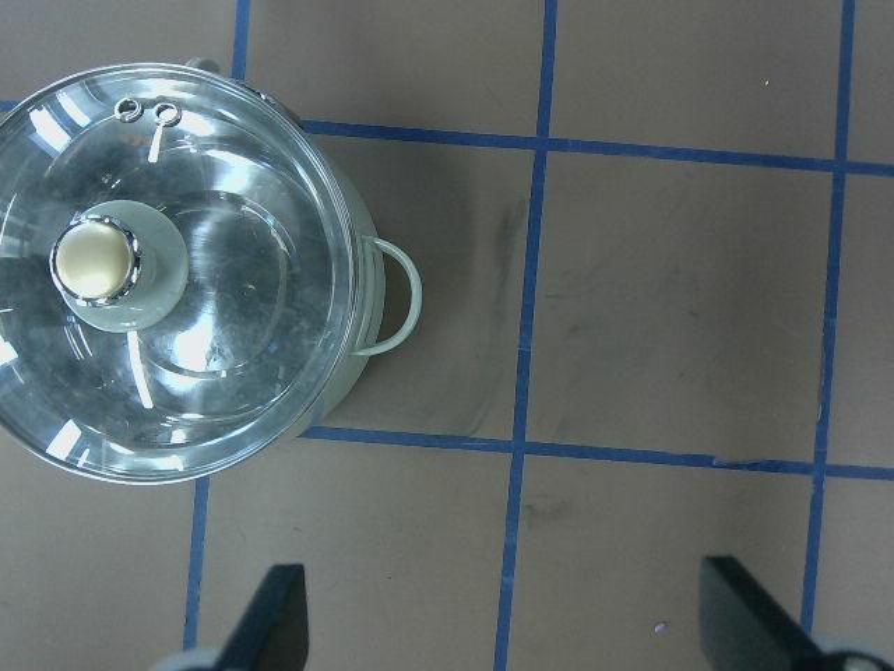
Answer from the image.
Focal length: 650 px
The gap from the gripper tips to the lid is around 0.254 m.
